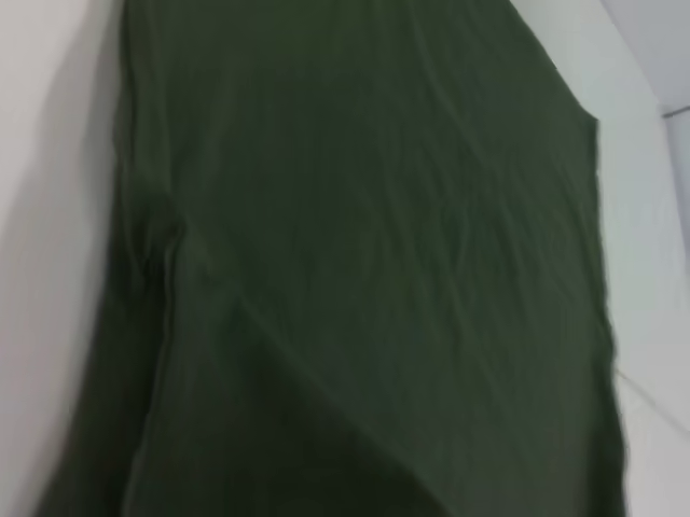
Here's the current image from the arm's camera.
The estimated depth of pixel (267, 307) from the camera is 27 centimetres.
The 3D distance between pixel (127, 462) and pixel (368, 69) comes to 27 centimetres.
In this image, pixel (368, 69) is behind pixel (137, 223) by roughly 16 centimetres.
Along the camera's viewing axis, pixel (63, 107) is 23 centimetres out.
Of pixel (127, 462) and pixel (148, 111), the camera is farther from pixel (148, 111).
